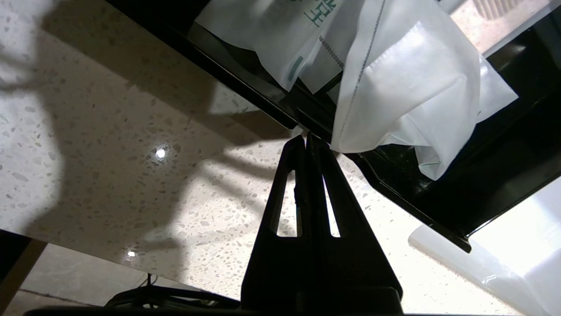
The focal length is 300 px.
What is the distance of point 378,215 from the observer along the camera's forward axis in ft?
0.714

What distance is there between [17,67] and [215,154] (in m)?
0.093

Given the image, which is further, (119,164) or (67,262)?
(67,262)

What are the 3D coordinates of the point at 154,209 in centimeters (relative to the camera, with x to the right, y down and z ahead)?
(-7.7, 3.1, 18.1)

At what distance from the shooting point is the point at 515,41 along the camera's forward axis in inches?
5.42

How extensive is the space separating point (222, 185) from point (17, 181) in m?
0.107

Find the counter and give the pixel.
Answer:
(127, 165)

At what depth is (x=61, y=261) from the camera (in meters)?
1.152

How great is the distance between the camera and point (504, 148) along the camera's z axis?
15.5 cm

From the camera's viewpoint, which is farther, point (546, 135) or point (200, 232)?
point (200, 232)

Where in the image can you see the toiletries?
[399,97]

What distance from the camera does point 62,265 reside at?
116.4 cm

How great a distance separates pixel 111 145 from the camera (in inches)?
6.02

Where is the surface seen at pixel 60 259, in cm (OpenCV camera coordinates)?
(-86.2, 39.7, 114.4)

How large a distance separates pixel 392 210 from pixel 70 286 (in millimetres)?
1519

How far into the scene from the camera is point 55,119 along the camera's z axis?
141 millimetres

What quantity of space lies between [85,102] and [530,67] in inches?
8.46

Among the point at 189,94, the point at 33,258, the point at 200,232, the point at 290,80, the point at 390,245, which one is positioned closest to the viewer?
the point at 290,80

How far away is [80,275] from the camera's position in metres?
1.217
